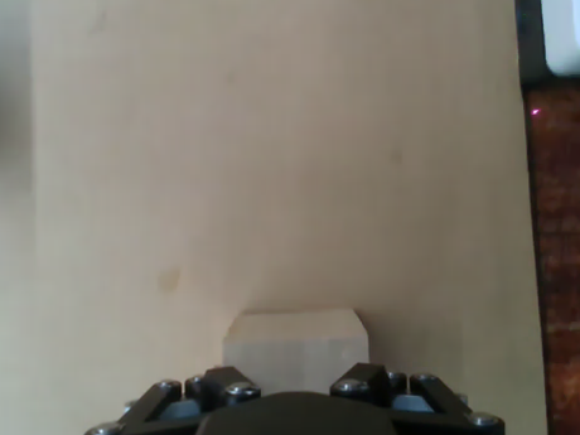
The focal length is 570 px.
How much distance separates the camera from pixel (x=10, y=330)? Tell me briefly.
It's 293 mm away.
Between pixel (x=10, y=330) and pixel (x=535, y=259), how far is it? Tell me briefly.
272 mm
Please tell me the depth of pixel (x=115, y=97) as seen from the camera. Tell me briefly.
289 mm, roughly.
